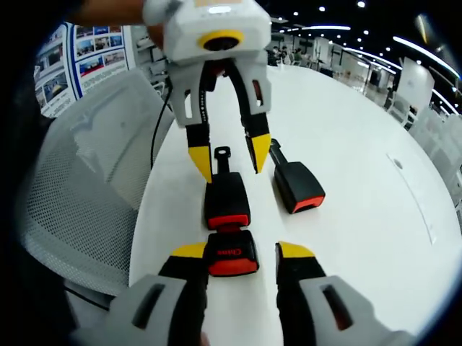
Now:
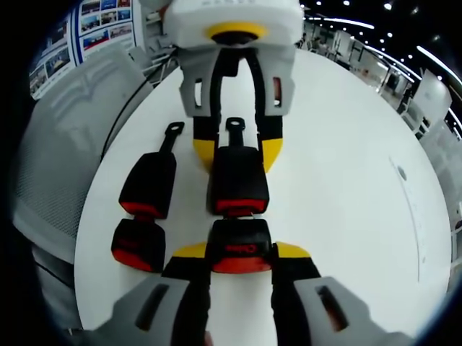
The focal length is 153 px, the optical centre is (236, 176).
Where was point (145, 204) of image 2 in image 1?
[237, 214]
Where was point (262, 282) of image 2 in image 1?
[329, 255]
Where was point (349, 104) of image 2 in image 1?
[346, 115]
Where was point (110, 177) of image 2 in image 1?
[165, 200]
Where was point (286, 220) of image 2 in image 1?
[330, 210]
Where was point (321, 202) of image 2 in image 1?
[347, 194]
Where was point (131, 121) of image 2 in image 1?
[167, 147]
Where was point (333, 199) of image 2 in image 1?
[354, 191]
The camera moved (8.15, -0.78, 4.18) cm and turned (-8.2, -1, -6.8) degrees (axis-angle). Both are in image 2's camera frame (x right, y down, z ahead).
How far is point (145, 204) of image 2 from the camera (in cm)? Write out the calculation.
Same point in image 1: (237, 214)
Lens distortion: too large to triangulate
Depth by eye ≈ 11.7 cm
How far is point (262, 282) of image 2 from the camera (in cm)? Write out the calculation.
Same point in image 1: (329, 255)
Lens distortion: too large to triangulate
Depth by eye ≈ 11.2 cm
